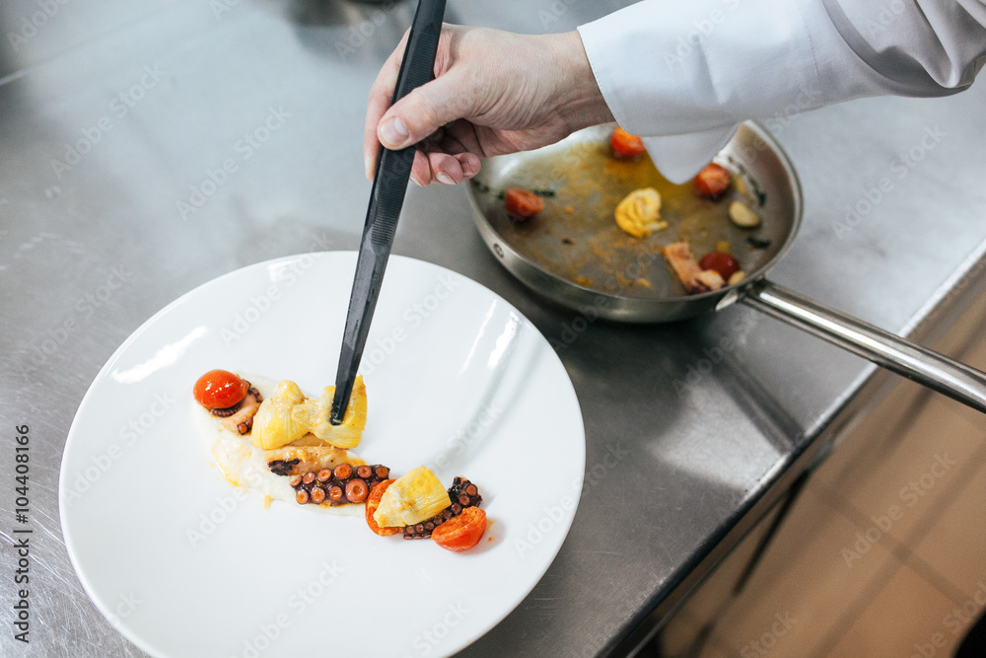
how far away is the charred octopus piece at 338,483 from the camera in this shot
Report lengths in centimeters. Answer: About 49.7 centimeters.
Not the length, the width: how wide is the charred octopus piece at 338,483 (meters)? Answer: About 0.022 meters.
